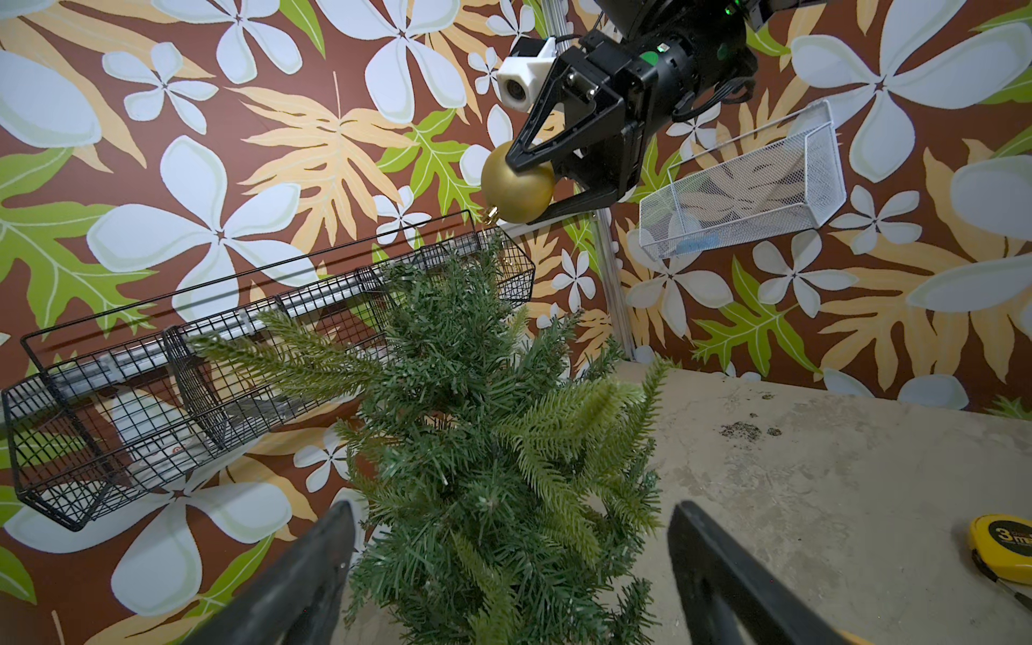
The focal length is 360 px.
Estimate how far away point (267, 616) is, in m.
0.062
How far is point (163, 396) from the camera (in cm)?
44.4
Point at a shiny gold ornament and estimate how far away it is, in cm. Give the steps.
Position in the image: (517, 193)
Edge pixels: (481, 182), (555, 182)
Size in pixels = 555 - 481 = 74 px
Real size: about 5.4 cm
Distance = focal length * real size / size in pixels = 360 * 5.4 / 74 = 26.3 cm
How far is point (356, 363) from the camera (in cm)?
22.6
